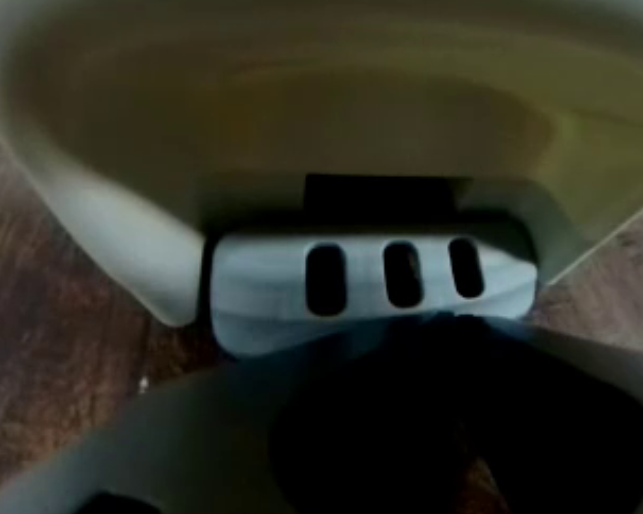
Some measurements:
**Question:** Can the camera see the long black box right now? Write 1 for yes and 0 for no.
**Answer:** 0

**Question:** Can the camera see the pedal right now? Write 1 for yes and 0 for no.
**Answer:** 1

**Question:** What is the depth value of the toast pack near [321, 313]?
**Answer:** The camera can't see the toast pack from here.

**Question:** Report the depth value at point [489, 300].
**Answer:** approximately 4.2 inches

**Question:** How far off is point [215, 283] from whoever took this picture?
**Answer:** approximately 5.2 inches

